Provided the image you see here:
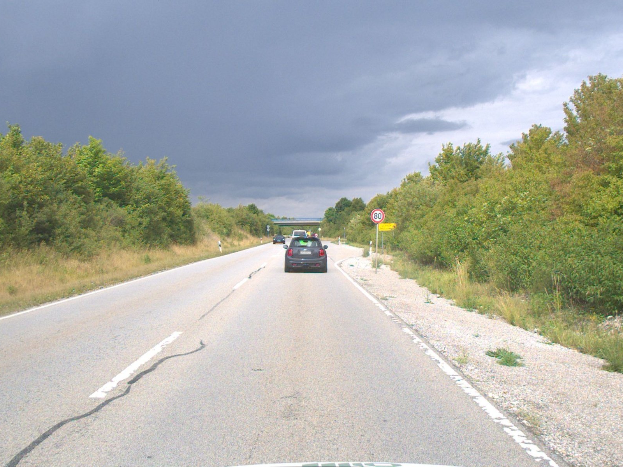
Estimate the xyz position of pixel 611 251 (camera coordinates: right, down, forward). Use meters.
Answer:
(6.22, 0.37, 13.00)

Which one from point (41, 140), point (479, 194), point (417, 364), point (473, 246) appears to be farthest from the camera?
point (41, 140)

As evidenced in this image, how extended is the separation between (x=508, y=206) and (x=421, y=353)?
14.2 m

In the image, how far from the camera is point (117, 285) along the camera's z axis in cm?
1948

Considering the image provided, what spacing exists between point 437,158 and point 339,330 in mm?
45166

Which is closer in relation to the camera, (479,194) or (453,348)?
(453,348)

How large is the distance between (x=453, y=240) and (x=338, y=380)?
1735 cm

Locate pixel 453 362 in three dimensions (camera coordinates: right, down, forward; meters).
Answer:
(1.73, 1.49, 7.65)

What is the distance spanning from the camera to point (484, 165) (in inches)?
1703

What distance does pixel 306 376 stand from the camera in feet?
22.4

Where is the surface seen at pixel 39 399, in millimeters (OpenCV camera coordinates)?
(-2545, 1484, 5922)

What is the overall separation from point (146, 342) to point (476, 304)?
8.83m

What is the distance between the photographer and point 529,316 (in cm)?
1290

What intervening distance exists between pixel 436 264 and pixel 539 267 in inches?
477

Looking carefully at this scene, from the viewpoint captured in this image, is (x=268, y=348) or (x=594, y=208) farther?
(x=594, y=208)

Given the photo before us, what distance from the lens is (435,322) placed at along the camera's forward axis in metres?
11.3

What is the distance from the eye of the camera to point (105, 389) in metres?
6.22

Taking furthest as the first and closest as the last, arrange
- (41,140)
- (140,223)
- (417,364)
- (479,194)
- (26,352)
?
(140,223), (41,140), (479,194), (26,352), (417,364)

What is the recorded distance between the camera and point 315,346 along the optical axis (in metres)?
8.72

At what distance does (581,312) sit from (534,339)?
2.31 m

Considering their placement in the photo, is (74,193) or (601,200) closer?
(601,200)

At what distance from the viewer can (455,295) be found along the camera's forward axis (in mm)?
16180

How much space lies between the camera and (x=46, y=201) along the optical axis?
26.3 m
